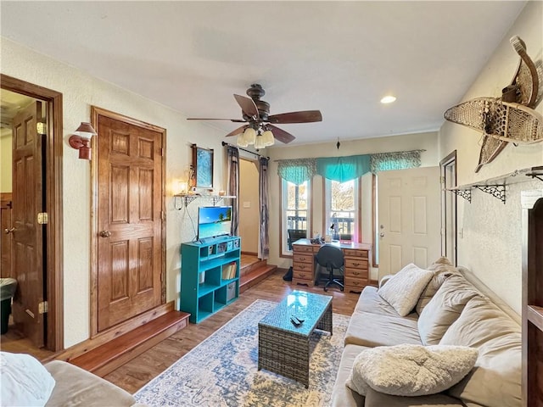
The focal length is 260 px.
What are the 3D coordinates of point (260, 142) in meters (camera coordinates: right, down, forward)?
(-0.10, -0.59, 2.49)

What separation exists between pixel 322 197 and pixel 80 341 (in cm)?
403

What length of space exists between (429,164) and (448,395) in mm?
3806

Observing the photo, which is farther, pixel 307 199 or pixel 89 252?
pixel 307 199

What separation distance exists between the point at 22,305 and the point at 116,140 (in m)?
1.78

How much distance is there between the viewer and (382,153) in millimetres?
4449

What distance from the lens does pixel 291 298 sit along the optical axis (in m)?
2.73

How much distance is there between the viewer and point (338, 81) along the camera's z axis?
7.89 feet

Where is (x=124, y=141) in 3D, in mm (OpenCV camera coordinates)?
(-1535, -650, 2666)

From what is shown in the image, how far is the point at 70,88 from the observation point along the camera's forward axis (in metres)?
2.19

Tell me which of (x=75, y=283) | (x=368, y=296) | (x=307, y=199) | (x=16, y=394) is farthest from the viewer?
(x=307, y=199)

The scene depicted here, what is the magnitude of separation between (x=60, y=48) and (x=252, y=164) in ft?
14.3

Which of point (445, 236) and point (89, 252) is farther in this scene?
point (445, 236)

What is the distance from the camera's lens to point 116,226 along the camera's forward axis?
258cm

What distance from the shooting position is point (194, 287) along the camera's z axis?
10.4ft

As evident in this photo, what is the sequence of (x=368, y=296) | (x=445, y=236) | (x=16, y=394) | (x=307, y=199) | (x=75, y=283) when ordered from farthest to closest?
(x=307, y=199) → (x=445, y=236) → (x=368, y=296) → (x=75, y=283) → (x=16, y=394)

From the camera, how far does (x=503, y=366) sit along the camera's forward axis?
1.09m

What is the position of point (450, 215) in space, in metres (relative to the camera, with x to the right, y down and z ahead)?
(2.42, 0.17, 3.46)

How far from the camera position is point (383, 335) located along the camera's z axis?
6.21ft

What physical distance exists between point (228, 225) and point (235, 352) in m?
2.13

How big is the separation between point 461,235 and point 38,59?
4.33m

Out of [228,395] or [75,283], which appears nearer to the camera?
[228,395]

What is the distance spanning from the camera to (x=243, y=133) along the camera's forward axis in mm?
2484
